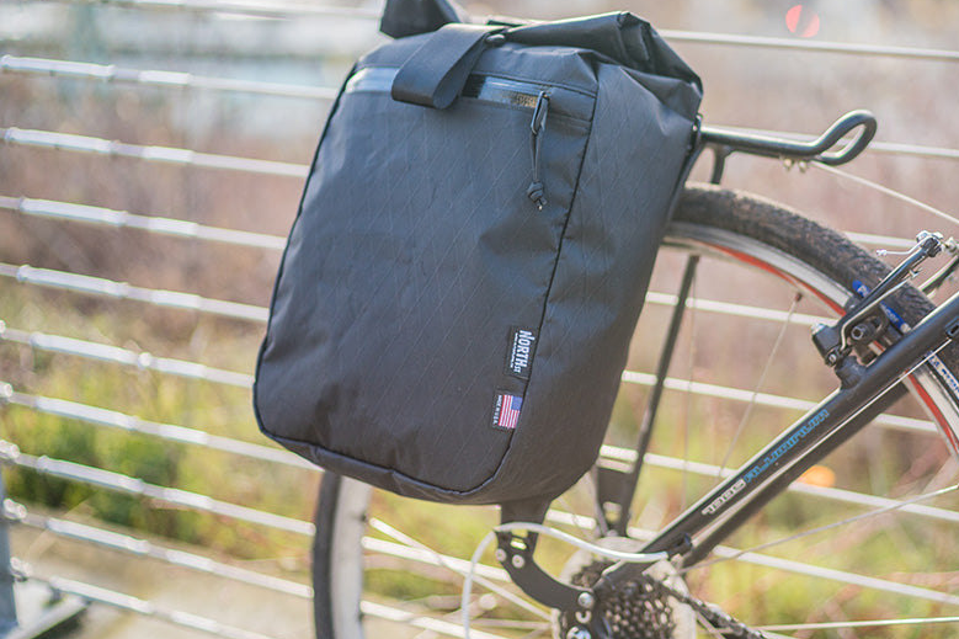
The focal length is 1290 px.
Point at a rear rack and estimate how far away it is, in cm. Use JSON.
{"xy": [798, 145], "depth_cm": 106.0}
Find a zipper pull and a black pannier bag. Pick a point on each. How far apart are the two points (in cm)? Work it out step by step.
Zipper pull: pixel (534, 152), depth ≈ 96.7 cm
Black pannier bag: pixel (475, 253), depth ≈ 97.7 cm
Difference in the image plane ≈ 8.8 cm
Depth difference = 97.7 - 96.7 = 1.0 cm
Total distance = sqrt(difference in the image plane^2 + depth difference^2) = sqrt(8.8^2 + 1.0^2) = 8.9 cm
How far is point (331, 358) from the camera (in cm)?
102.1
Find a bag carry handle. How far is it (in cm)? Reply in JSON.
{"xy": [441, 65], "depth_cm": 98.9}
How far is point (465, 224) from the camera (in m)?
0.982
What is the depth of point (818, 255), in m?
1.054
